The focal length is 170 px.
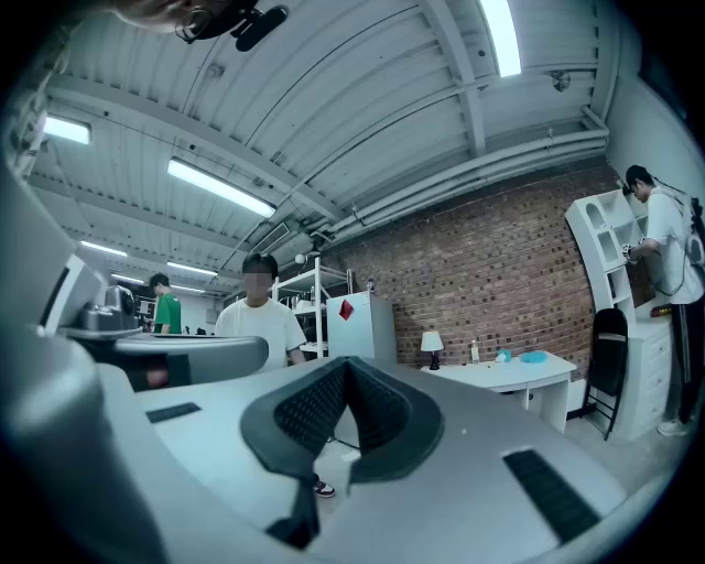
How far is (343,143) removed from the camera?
55.68 inches

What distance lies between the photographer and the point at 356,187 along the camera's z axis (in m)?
2.02

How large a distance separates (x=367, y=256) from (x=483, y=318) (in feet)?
5.23

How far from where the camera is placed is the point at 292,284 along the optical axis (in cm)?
219.4

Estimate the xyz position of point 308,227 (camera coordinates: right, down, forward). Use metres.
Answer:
(-0.671, -0.797, 2.491)

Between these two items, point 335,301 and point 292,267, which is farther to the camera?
point 292,267

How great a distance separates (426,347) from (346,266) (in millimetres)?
1587

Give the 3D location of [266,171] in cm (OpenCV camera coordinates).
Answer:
(-88.2, -110.2, 141.9)

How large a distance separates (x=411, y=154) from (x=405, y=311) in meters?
1.79

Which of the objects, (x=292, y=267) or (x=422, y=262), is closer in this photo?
(x=422, y=262)

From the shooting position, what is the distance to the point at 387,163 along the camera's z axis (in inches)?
65.80

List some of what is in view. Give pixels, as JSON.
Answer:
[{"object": "desk", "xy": [511, 373]}]

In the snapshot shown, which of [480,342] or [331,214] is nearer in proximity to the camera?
[480,342]

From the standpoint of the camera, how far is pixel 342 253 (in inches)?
102.77

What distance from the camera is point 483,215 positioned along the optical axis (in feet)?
4.80

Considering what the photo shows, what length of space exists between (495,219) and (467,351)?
1.39 meters

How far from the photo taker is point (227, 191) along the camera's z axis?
1.33m

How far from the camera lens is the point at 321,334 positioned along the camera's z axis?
5.345 feet
